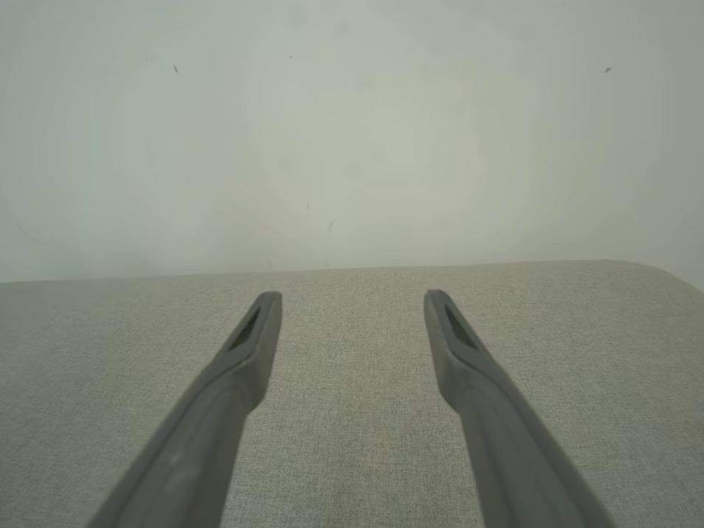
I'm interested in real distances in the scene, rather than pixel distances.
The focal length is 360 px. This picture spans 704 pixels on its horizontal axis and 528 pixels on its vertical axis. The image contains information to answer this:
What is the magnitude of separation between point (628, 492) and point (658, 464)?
0.100ft

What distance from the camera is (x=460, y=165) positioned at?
504mm

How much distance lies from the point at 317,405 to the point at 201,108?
441 mm

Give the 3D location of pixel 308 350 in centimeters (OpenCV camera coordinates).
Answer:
(-3.7, 7.4, 31.1)

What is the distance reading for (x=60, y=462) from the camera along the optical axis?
240 mm

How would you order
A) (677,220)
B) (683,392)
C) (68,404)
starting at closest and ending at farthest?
(683,392) < (68,404) < (677,220)

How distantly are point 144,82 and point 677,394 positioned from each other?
66.8 centimetres

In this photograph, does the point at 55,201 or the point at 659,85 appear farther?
the point at 55,201

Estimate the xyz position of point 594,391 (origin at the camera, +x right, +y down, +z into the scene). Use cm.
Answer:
(17.2, 9.1, 24.8)

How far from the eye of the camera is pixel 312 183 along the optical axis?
1.777 feet

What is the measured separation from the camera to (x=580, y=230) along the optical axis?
52.9 centimetres

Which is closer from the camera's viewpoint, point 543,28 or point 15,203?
point 543,28

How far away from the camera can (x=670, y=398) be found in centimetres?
23.9

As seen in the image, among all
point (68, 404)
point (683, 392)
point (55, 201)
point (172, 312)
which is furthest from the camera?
point (55, 201)

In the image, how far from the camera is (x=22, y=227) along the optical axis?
0.64 meters

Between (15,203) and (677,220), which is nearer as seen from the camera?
(677,220)

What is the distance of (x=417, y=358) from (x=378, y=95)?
1.146ft

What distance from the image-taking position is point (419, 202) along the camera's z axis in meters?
0.54

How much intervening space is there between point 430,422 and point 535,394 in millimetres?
80

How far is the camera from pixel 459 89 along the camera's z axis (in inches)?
17.97

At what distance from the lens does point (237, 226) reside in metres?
0.59

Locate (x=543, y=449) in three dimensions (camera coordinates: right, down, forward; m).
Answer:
(0.033, 0.032, 0.061)

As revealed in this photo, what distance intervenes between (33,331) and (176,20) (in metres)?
0.40
